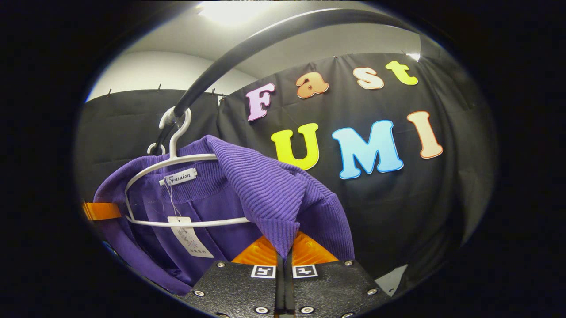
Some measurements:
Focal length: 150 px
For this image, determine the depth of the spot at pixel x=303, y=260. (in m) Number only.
0.077

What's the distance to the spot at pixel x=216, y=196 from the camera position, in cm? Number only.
15.4

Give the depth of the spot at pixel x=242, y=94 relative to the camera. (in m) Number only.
1.096

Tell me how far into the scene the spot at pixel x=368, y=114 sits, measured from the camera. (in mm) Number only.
634

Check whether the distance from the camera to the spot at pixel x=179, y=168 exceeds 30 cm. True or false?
false

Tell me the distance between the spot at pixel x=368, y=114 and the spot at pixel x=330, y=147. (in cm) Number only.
31.0

